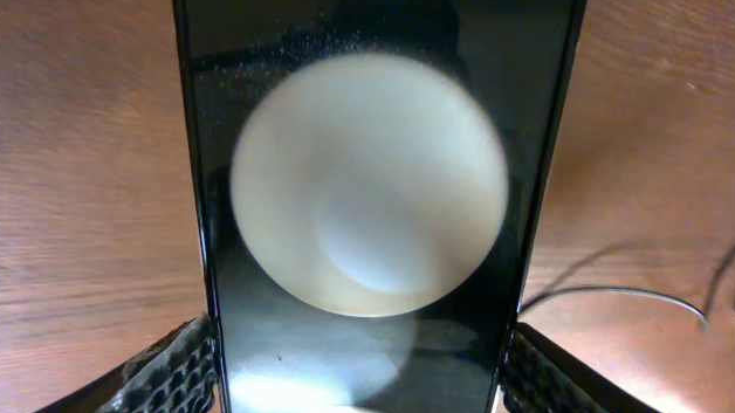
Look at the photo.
What is the depth value of the spot at pixel (317, 370)?
A. 9.5 cm
B. 4.7 cm
Answer: A
Need the farther of the spot at pixel (42, 98) and the spot at pixel (215, 202) from the camera.
A. the spot at pixel (215, 202)
B. the spot at pixel (42, 98)
Answer: B
For this image, determine the depth of the spot at pixel (418, 247).
A. 1.9 cm
B. 3.9 cm
C. 0.9 cm
D. 8.2 cm
Answer: D
The spot at pixel (658, 63) and the spot at pixel (615, 204): which of them is farther from the lens?
A. the spot at pixel (615, 204)
B. the spot at pixel (658, 63)
Answer: A
How far does the spot at pixel (615, 400) lie from the point of view of this shot?
A. 12.7 cm
B. 6.0 cm
C. 1.3 cm
D. 2.8 cm
Answer: B
How much distance lies between the spot at pixel (615, 400) and the spot at pixel (215, 202), point to point?
A. 4.8 cm
B. 8.1 cm
C. 1.7 cm
D. 2.9 cm
Answer: B
